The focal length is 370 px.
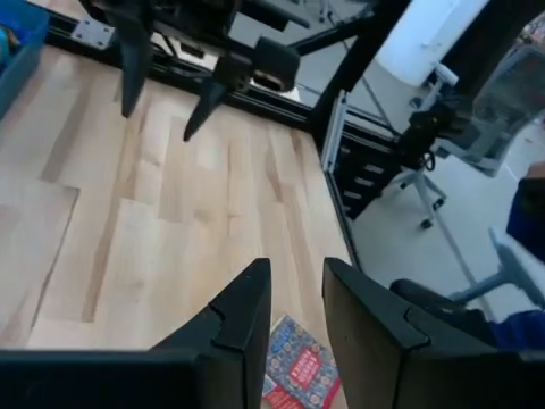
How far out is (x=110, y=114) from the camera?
514 millimetres

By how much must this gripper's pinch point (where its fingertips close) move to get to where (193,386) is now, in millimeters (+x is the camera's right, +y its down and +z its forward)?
(-16, -2, -74)

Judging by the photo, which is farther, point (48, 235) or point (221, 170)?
point (221, 170)

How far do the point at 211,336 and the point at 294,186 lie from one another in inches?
21.13

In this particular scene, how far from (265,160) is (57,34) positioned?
1.218ft

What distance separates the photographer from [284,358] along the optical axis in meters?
0.329

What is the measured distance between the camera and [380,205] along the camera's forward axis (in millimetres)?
2342

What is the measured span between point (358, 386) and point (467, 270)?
2.531 meters

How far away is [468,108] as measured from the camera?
0.734 m

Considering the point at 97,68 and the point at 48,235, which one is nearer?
the point at 48,235

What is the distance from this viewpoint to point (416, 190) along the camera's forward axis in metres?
2.669

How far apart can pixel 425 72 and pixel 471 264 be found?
7.587ft

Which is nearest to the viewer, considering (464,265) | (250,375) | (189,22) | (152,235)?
(250,375)

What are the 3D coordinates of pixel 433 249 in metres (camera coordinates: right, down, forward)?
(0.986, 0.276, 2.270)

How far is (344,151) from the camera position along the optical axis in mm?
777

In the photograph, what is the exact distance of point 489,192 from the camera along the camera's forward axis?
3291 mm

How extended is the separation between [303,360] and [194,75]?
0.499 m

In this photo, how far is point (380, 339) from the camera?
6.6 centimetres

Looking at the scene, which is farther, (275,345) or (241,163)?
(241,163)

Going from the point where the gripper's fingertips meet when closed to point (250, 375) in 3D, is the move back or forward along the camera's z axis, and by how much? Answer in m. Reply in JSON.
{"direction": "back", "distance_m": 0.044}

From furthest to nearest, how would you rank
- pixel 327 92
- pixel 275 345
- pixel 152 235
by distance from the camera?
pixel 327 92, pixel 152 235, pixel 275 345

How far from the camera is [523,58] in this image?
6.245 feet

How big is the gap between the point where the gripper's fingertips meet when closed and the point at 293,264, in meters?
0.370

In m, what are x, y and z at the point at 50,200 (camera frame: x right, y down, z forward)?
(-0.234, -0.004, 0.380)

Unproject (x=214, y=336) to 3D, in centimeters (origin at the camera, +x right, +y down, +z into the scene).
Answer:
(-1.0, 2.2, 6.1)

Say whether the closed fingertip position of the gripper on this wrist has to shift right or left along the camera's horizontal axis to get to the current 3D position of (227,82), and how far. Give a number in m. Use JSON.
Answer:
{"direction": "left", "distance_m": 0.045}

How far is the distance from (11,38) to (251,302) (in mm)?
503
